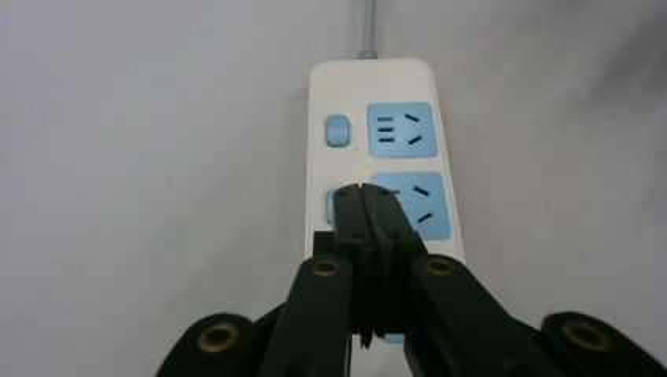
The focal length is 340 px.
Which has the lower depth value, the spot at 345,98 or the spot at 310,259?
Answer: I'd say the spot at 310,259.
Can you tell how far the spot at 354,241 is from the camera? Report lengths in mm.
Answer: I'd say 80mm.
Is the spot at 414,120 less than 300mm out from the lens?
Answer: yes
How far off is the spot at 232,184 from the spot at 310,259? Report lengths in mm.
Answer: I get 135mm.
